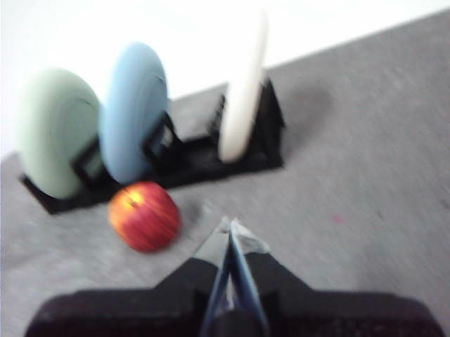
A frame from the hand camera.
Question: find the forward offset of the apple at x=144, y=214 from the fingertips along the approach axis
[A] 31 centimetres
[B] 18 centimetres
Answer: B

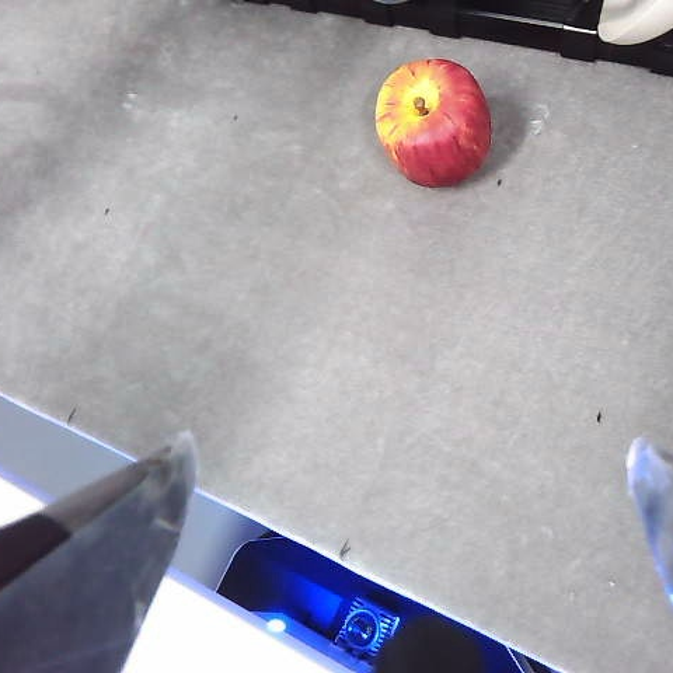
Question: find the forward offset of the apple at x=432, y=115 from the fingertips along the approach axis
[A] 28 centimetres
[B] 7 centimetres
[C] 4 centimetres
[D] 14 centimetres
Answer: A

